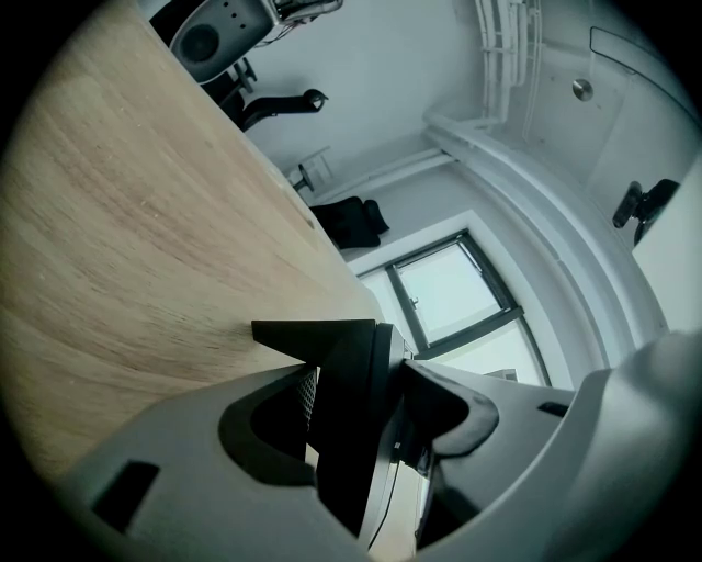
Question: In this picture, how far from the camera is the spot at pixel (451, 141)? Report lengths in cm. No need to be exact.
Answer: About 127 cm.

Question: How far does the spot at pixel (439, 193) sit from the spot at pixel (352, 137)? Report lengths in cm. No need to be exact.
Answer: Estimated: 107 cm.

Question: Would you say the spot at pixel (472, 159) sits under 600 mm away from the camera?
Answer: no

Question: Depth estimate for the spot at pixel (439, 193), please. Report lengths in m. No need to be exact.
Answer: Close to 1.45 m.

